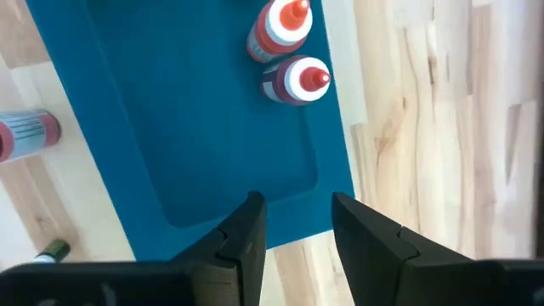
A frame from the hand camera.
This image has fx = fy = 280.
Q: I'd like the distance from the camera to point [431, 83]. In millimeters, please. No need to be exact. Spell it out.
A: Three hundred three millimetres
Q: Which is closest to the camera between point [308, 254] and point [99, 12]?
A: Point [99, 12]
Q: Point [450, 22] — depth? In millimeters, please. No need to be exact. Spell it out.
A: Two hundred ninety-one millimetres
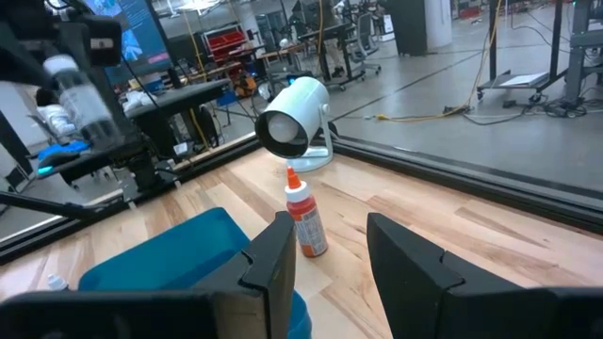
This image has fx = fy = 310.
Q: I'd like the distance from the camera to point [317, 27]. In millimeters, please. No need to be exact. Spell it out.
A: Three thousand nine hundred ninety-nine millimetres
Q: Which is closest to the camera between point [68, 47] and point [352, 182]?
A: Point [68, 47]
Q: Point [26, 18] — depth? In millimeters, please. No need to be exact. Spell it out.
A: Three hundred twenty-three millimetres
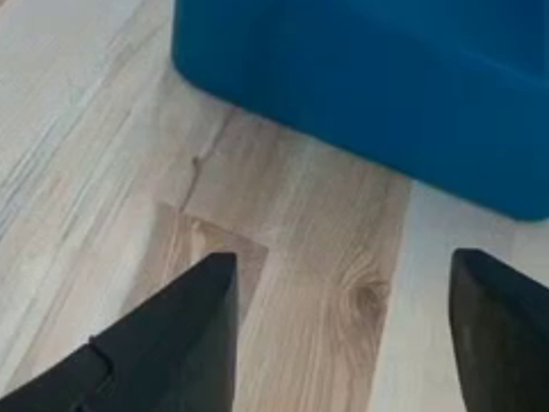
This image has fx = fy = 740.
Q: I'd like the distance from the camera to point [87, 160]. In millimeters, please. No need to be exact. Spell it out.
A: Two hundred fifty-three millimetres
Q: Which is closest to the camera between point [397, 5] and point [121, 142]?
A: Point [121, 142]
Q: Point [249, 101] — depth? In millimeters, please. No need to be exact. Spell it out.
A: Two hundred eighty-five millimetres
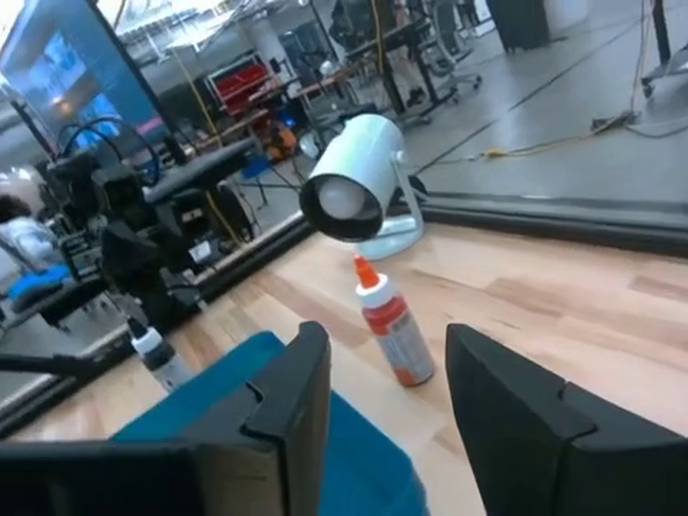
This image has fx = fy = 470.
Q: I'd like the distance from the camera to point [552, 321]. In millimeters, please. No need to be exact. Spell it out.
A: Three hundred eighty-four millimetres
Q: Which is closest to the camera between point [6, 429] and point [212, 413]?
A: Point [212, 413]
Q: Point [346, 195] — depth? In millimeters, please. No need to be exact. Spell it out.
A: Five hundred eighty-one millimetres
